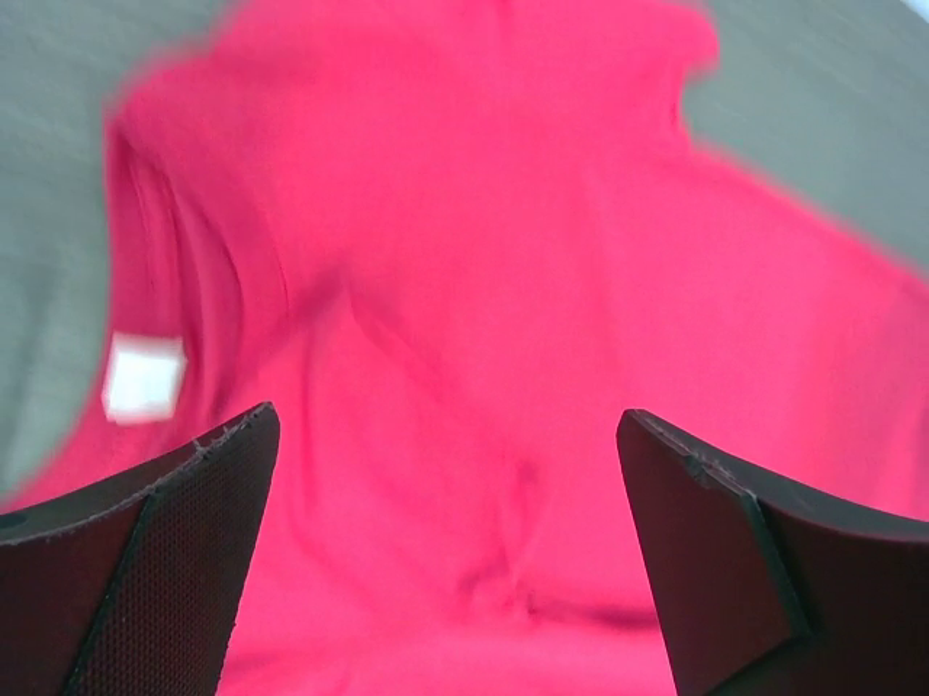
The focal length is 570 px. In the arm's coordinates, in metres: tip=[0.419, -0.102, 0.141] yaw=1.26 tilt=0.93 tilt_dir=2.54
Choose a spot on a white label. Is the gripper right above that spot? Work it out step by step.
White label: at (142, 380)
Where the gripper would land: (359, 390)
Error right in the picture ≈ -0.087 m
Error up in the picture ≈ 0.007 m
Picture right, in the arm's axes = (cos(yaw), sin(yaw)) = (cos(1.26), sin(1.26)) = (0.306, 0.952)
Picture up, in the arm's axes = (-sin(yaw), cos(yaw)) = (-0.952, 0.306)
Move = error right · picture right + error up · picture up = -0.087 · (0.306, 0.952) + 0.007 · (-0.952, 0.306) = (-0.033, -0.081) m
Goal = tip + move = (0.419, -0.102) + (-0.033, -0.081) = (0.386, -0.183) m
Length of the move = √((-0.033)² + (-0.081)²) = 0.087 m
Lined up (within 0.02 m)? 0.087 ≥ 0.02, so no
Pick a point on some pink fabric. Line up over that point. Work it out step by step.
Pink fabric: at (430, 225)
Where the gripper would land: (359, 390)
Error right in the picture ≈ 0.033 m
Error up in the picture ≈ 0.078 m
Picture right, in the arm's axes = (cos(yaw), sin(yaw)) = (cos(1.26), sin(1.26)) = (0.306, 0.952)
Picture up, in the arm's axes = (-sin(yaw), cos(yaw)) = (-0.952, 0.306)
Move = error right · picture right + error up · picture up = 0.033 · (0.306, 0.952) + 0.078 · (-0.952, 0.306) = (-0.064, 0.055) m
Goal = tip + move = (0.419, -0.102) + (-0.064, 0.055) = (0.355, -0.047) m
Length of the move = √((-0.064)² + 0.055²) = 0.084 m
Lined up already (within 0.02 m)? 0.084 ≥ 0.02, so no
